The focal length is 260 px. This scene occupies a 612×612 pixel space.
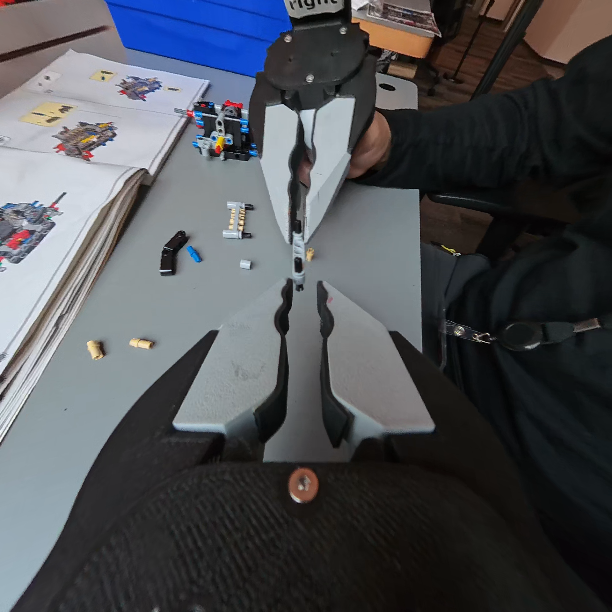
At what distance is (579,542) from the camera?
0.706ft

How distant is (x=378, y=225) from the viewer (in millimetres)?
275

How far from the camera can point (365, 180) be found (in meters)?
0.310

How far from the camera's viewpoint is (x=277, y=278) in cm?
21.6

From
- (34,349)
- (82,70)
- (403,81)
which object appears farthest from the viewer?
(403,81)

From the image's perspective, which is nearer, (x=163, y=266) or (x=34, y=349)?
(x=34, y=349)

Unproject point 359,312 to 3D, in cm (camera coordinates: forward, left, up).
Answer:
(10.5, -2.2, -0.3)

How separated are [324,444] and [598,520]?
0.229 m

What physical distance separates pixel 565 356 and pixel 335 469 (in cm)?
25.3

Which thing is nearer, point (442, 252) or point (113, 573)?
point (113, 573)

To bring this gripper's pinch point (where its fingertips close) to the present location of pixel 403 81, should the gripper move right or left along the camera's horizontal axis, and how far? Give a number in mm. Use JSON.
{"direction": "right", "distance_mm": 209}

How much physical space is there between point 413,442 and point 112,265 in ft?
0.760

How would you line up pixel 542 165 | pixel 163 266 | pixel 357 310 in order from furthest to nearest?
pixel 542 165, pixel 163 266, pixel 357 310

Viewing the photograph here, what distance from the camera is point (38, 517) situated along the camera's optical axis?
119 mm

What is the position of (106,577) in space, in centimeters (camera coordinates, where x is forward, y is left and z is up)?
(3.9, 3.1, -4.2)

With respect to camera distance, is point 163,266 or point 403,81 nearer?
point 163,266

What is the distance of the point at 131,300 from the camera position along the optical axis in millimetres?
186

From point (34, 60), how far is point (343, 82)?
19.21 inches

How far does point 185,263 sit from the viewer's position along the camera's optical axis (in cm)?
21.0

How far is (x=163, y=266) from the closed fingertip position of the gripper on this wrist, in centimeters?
12.0

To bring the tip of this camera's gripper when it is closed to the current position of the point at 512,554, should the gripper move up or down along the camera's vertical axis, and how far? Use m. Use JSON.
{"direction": "down", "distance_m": 0.056}

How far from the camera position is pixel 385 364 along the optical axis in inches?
3.20

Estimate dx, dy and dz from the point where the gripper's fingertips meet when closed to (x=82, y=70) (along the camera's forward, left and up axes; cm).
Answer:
(20.0, 30.6, 30.8)

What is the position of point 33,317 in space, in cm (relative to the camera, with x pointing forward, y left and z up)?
(15.7, 16.6, -0.7)

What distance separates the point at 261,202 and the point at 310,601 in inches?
10.95

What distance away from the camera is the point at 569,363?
20.2 cm

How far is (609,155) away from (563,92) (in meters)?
0.084
